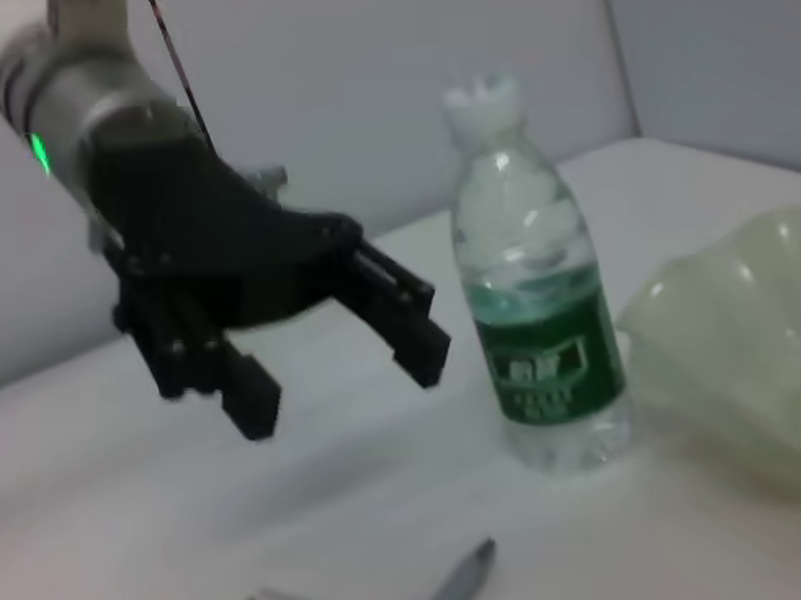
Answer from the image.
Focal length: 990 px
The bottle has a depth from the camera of 413 millimeters.
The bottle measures 57 millimeters across.
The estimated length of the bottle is 178 millimeters.
